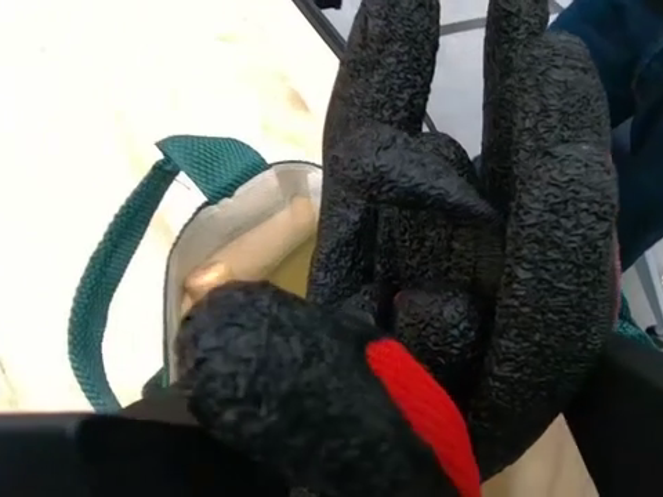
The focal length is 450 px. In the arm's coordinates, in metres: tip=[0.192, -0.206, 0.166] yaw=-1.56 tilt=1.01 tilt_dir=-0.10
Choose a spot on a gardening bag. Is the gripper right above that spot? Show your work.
Gardening bag: pixel (246, 207)
Going straight down, the gripper lands at: (436, 330)
Offset right in the picture: about -0.059 m
Offset up in the picture: about 0.059 m
Picture right, in the arm's axes = (cos(yaw), sin(yaw)) = (cos(-1.56), sin(-1.56)) = (0.011, -1.000)
Picture up, in the arm's axes = (-sin(yaw), cos(yaw)) = (1.000, 0.011)
Move = offset right * picture right + offset up * picture up = -0.059 * (0.011, -1.000) + 0.059 * (1.000, 0.011) = (0.058, 0.060) m
New position = tip + move = (0.192, -0.206) + (0.058, 0.060) = (0.250, -0.146) m
Length of the move = sqrt(0.058^2 + 0.060^2) = 0.083 m
Lined up (within 0.02 m)? 0.083 >= 0.02, so no
